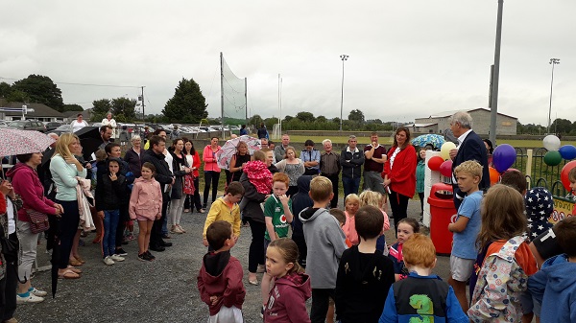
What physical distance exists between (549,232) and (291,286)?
1.87m

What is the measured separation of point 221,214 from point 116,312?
5.01 feet

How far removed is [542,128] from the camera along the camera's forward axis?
67500 millimetres

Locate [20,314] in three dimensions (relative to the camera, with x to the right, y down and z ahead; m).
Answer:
(-2.85, 1.64, 4.32)

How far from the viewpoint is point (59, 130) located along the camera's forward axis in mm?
28969

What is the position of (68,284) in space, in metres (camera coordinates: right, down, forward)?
(-2.79, 1.56, 5.15)

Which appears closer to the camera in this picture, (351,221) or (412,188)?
(351,221)

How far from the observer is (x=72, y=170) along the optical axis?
530 centimetres

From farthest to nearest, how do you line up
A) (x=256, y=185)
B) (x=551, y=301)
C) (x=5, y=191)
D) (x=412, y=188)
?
(x=412, y=188), (x=256, y=185), (x=5, y=191), (x=551, y=301)

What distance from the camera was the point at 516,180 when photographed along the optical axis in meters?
3.99

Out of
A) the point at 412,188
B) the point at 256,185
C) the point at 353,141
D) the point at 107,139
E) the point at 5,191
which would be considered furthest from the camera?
the point at 353,141

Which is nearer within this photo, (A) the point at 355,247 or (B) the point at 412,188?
(A) the point at 355,247

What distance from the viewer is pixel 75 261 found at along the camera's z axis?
577 cm

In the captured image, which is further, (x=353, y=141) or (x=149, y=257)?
(x=353, y=141)

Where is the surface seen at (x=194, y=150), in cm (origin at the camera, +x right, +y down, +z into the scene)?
(-207, -23, 897)

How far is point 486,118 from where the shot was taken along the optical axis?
62938mm

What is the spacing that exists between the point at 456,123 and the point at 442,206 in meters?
1.86

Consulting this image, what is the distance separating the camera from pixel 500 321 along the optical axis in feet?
8.88

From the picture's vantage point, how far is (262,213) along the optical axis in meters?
5.25

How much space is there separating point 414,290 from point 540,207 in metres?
2.21

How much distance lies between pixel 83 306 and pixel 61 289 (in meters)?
0.65

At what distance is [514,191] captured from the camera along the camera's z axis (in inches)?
109

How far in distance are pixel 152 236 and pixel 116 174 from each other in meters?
1.26
